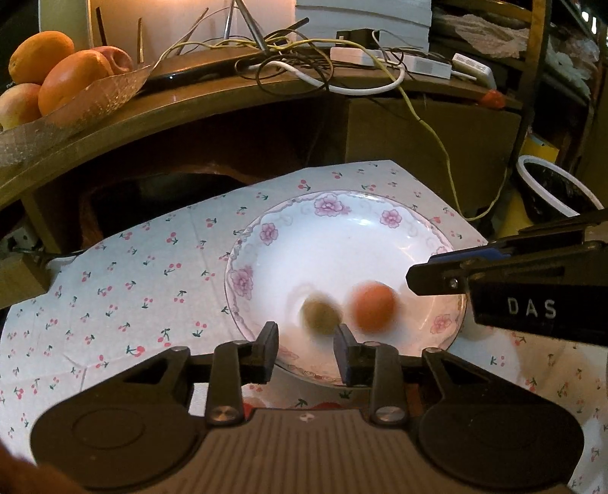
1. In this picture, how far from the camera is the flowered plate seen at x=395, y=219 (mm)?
Roughly 247 millimeters
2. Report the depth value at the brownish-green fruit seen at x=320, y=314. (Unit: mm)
Roughly 199 millimeters
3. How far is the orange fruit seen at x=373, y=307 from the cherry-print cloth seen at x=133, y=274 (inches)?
Roughly 8.7 inches
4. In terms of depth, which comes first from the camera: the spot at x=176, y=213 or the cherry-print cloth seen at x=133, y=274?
The cherry-print cloth seen at x=133, y=274
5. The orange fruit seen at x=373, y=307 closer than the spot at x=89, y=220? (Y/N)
Y
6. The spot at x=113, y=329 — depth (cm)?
Roughly 19.8 centimeters
